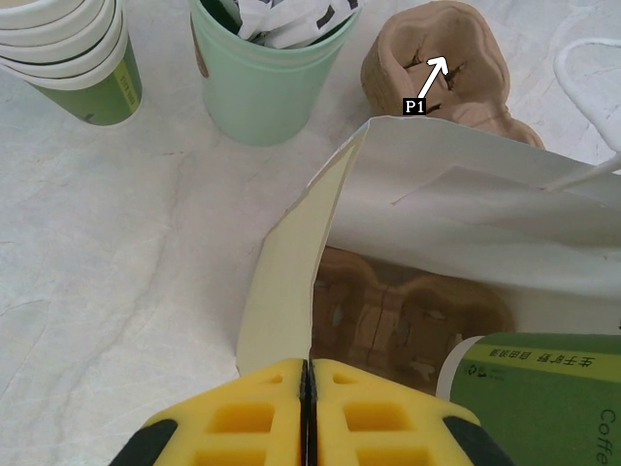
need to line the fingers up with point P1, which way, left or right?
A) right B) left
A
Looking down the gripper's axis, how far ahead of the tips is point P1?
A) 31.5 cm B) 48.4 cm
A
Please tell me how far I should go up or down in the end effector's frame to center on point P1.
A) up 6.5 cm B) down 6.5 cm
A
